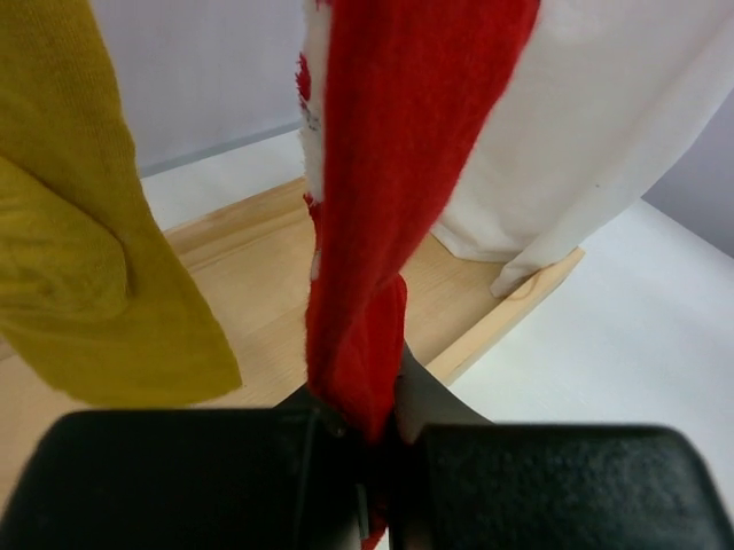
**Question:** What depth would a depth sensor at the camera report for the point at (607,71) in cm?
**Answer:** 31.5

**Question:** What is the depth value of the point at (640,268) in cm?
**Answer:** 53.3

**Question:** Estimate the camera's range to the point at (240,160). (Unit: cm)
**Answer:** 51.8

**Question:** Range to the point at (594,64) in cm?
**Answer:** 31.7

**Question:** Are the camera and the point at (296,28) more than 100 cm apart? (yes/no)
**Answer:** no

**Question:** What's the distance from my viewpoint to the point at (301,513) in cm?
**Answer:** 3.5

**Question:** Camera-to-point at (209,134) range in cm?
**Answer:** 52.7

